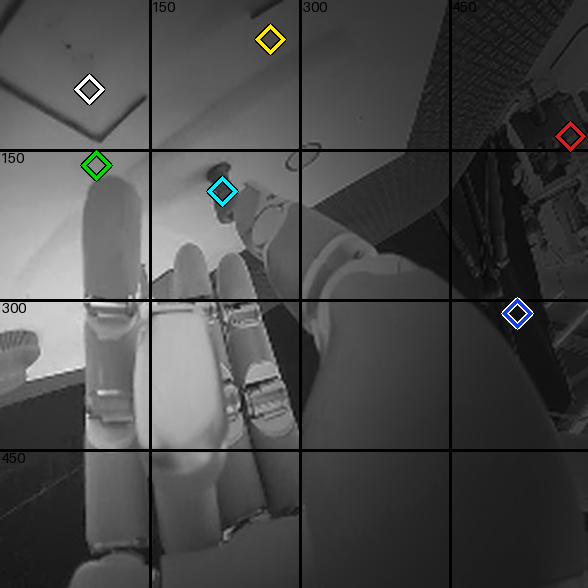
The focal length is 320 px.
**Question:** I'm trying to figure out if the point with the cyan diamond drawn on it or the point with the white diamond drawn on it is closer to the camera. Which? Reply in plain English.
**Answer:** The point with the white diamond drawn on it, I think.

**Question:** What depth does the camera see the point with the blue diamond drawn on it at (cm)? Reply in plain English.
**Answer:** Maybe 119.0cm.

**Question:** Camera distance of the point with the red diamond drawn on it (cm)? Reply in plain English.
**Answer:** Looks like 220.9cm.

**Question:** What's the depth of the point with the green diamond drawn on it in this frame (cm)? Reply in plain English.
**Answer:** The depth is 10.3cm.

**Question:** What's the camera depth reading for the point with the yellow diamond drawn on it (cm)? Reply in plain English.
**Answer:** 9.4cm from the camera.

